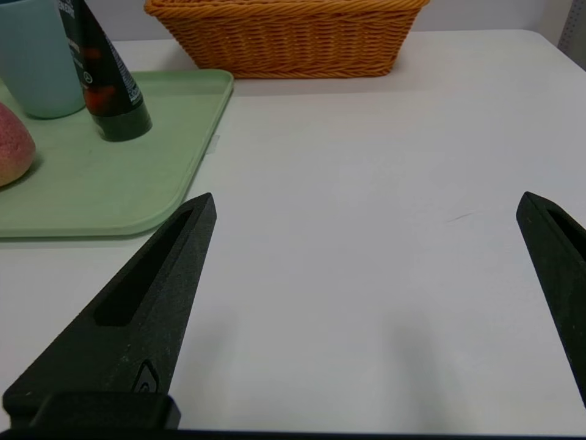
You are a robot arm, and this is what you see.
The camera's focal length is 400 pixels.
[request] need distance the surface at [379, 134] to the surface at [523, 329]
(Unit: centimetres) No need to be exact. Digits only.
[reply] 21
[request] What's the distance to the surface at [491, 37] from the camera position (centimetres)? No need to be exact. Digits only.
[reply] 52
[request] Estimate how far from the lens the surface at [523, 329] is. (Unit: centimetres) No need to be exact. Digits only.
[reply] 19
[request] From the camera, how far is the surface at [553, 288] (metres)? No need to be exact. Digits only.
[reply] 0.09
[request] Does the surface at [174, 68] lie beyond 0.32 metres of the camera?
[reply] yes
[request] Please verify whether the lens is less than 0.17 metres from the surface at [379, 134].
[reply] no
